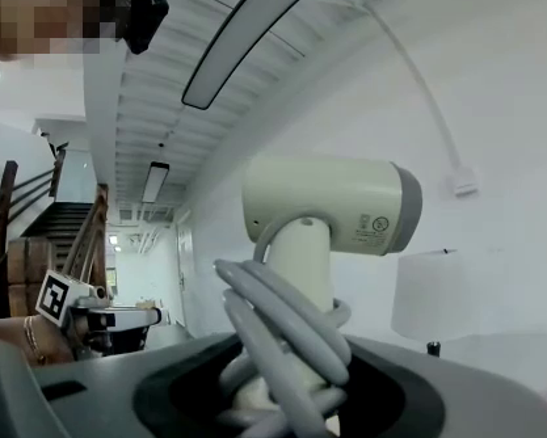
<question>distance camera the spot at pixel <411, 282>
Measure in inches. Use a full sentence.</question>
<answer>The spot at pixel <411, 282> is at a depth of 13.8 inches.</answer>
<question>How much distance separates the camera from the hair dryer at <327, 209>, in inches? Use a full sentence.</question>
<answer>Relative to the camera, the hair dryer at <327, 209> sits at a depth of 4.7 inches.</answer>
<question>I'm trying to figure out if the spot at pixel <238, 314> or the spot at pixel <211, 189> is closer to the camera. Which? Use a full sentence.</question>
<answer>Measured from the camera, the closer of the spot at pixel <238, 314> and the spot at pixel <211, 189> is the spot at pixel <238, 314>.</answer>
<question>Work out which of the spot at pixel <320, 333> and the spot at pixel <408, 74> is closer to the camera. Use a full sentence.</question>
<answer>Between the spot at pixel <320, 333> and the spot at pixel <408, 74>, the lens is nearest to the spot at pixel <320, 333>.</answer>
<question>The spot at pixel <336, 256> or the spot at pixel <310, 105>: which one is nearer the camera? Use a full sentence.</question>
<answer>Of the spot at pixel <336, 256> and the spot at pixel <310, 105>, the one in front from the camera's view is the spot at pixel <336, 256>.</answer>
<question>I want to know how far the hair dryer at <327, 209> is from the spot at pixel <320, 333>. Measure in inches. Use a full sentence.</question>
<answer>From the hair dryer at <327, 209> to the spot at pixel <320, 333> it is 2.8 inches.</answer>
